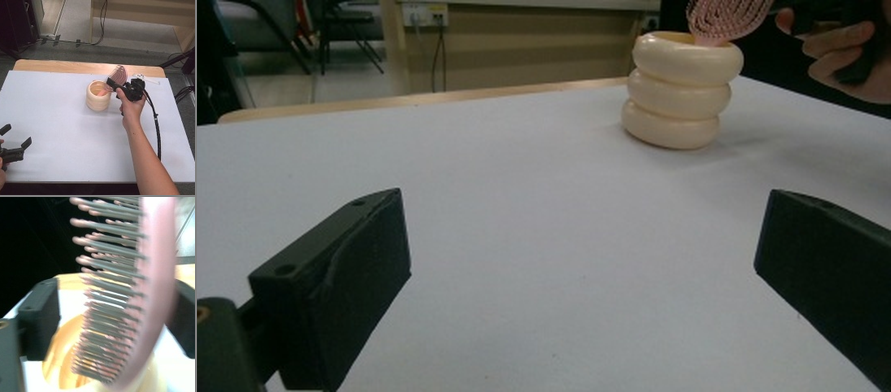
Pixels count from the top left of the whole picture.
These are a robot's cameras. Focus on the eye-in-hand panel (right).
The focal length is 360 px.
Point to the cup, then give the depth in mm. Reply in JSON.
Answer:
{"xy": [678, 91], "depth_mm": 331}

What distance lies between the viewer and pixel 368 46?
298.1 centimetres

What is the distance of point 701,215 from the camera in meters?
0.271

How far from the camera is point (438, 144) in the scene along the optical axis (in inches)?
13.19

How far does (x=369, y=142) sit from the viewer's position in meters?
0.328

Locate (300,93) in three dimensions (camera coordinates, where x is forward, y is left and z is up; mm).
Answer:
(2417, 1668, 705)

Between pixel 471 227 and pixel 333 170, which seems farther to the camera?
pixel 333 170

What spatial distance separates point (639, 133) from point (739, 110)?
0.736ft

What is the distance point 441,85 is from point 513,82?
1.087 ft

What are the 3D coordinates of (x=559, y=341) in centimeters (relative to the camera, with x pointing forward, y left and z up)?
(16.9, -0.7, -7.0)

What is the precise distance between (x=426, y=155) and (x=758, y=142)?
0.361 meters

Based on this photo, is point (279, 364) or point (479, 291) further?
point (479, 291)

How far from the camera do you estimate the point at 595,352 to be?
0.546 ft

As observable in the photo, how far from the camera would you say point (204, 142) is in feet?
0.999

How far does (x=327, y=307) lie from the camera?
0.061m

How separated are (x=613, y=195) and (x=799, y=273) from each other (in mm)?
199

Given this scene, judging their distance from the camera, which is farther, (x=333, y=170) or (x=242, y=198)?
(x=333, y=170)

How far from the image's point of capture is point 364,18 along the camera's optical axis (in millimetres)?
2704
